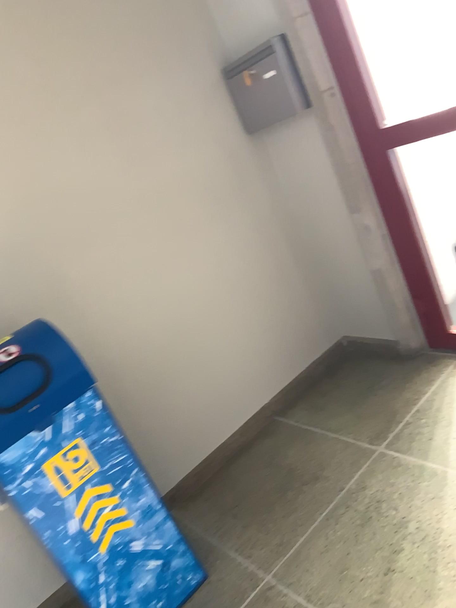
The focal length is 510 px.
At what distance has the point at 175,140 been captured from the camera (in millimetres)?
2303

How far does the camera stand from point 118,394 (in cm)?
216

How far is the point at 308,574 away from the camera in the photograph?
1.65 metres

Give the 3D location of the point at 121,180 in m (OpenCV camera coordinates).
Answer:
(-0.46, -0.52, 2.15)

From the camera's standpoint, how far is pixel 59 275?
2.01 m

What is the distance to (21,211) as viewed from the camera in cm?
192

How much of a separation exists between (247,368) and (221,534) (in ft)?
2.68

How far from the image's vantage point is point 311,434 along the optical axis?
7.66 feet

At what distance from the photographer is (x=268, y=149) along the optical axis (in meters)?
2.57

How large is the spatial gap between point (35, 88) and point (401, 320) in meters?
1.92

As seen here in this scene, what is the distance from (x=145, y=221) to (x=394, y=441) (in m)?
1.39

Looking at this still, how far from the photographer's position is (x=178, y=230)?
2314 millimetres

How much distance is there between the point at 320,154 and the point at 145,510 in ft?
5.44

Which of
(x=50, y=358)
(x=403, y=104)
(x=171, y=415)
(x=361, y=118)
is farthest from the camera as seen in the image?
(x=403, y=104)

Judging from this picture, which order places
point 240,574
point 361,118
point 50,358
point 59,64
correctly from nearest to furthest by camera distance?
point 50,358 < point 240,574 < point 59,64 < point 361,118

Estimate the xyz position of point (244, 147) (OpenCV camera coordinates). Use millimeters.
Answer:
(79, -772, 2531)

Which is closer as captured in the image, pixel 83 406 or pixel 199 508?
pixel 83 406

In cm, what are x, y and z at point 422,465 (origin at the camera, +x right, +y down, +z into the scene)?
(72, 60, 188)

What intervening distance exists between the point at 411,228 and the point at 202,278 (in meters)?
0.98

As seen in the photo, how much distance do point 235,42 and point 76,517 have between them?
2.09 m

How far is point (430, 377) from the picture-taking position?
7.65ft

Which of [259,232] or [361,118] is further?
[259,232]

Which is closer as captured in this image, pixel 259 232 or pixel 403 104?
pixel 259 232
